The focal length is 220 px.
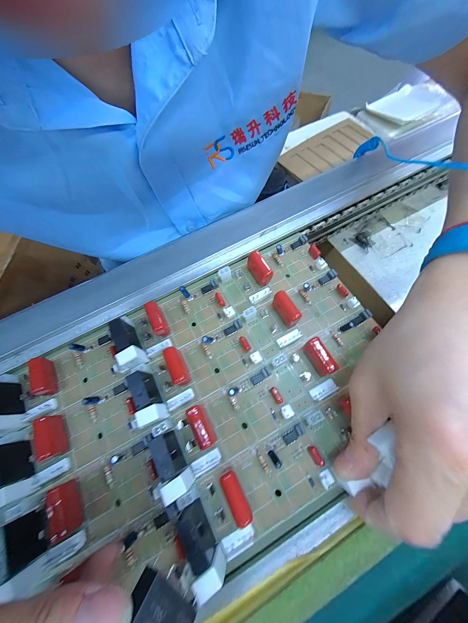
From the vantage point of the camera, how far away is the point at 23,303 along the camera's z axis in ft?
2.058

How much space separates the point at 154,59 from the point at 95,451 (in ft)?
0.848

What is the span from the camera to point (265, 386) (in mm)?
173

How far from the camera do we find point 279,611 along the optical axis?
0.380 ft

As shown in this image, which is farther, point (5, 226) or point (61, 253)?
point (61, 253)

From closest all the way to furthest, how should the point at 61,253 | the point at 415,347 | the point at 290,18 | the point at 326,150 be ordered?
the point at 415,347, the point at 290,18, the point at 326,150, the point at 61,253

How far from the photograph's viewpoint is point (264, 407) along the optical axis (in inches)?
6.58

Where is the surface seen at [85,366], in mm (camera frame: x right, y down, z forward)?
(-122, 45, 184)

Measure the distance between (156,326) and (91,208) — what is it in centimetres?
12.2

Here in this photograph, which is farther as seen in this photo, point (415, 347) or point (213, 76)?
point (213, 76)

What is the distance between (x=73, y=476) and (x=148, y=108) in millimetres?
251

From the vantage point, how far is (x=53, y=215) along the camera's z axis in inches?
7.14

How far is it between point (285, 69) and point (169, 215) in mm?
137

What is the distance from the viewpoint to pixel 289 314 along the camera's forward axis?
7.00 inches

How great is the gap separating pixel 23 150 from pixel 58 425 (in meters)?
0.196

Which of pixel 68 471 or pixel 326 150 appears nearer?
pixel 68 471

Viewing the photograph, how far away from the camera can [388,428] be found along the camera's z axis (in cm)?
10.9

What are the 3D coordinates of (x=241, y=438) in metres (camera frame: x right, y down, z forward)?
(0.005, 0.091, 0.160)

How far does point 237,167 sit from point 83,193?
5.32 inches

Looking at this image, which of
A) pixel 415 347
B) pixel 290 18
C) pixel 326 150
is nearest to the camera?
pixel 415 347

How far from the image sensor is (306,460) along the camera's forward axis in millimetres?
153

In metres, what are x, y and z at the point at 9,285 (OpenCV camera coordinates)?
(-0.610, -0.071, 0.610)

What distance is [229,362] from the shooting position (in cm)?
18.1
